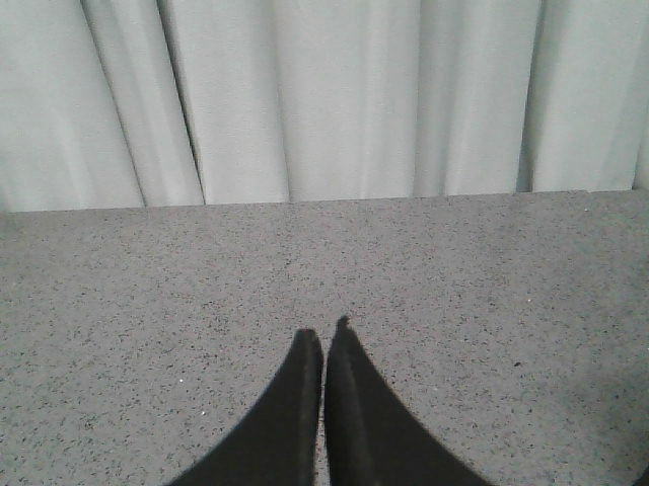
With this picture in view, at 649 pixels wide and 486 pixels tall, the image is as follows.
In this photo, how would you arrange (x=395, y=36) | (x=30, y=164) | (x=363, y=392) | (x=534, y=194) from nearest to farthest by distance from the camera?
(x=363, y=392), (x=395, y=36), (x=30, y=164), (x=534, y=194)

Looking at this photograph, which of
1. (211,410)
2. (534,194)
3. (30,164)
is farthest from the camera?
(534,194)

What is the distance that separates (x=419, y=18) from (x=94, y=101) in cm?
35.4

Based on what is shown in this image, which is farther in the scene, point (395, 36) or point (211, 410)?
point (395, 36)

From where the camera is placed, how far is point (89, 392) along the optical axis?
0.390m

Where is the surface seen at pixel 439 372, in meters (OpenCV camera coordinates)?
(0.092, 0.120, 0.405)

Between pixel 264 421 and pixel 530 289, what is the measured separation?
462 millimetres

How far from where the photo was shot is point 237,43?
0.509m

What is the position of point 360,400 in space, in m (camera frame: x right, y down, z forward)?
(0.006, 0.029, 0.082)

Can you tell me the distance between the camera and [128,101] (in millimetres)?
548

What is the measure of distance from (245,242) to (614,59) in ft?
1.464

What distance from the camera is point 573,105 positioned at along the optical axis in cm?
58.2

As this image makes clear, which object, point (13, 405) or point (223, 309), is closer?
point (13, 405)

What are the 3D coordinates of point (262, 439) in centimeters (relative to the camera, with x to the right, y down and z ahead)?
(-0.9, 3.0, 7.0)

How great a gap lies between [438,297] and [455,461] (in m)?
0.422

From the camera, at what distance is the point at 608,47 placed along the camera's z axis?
540 millimetres

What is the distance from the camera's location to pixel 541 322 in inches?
17.69

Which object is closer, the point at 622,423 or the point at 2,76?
the point at 622,423

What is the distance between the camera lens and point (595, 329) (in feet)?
1.451

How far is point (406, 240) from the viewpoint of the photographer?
55.2cm

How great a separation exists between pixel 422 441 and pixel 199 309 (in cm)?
41.6

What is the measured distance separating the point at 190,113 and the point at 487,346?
0.383 m

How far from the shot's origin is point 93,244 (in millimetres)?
549
